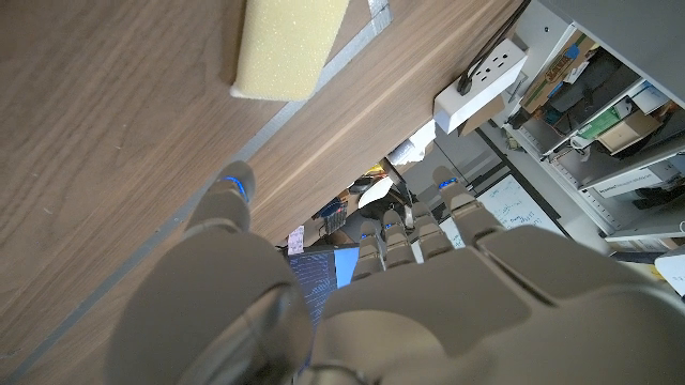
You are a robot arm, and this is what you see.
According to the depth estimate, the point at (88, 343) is 421 mm from the camera.
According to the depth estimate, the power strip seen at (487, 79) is 381 mm from the camera.
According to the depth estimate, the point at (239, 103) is 217 mm from the camera.
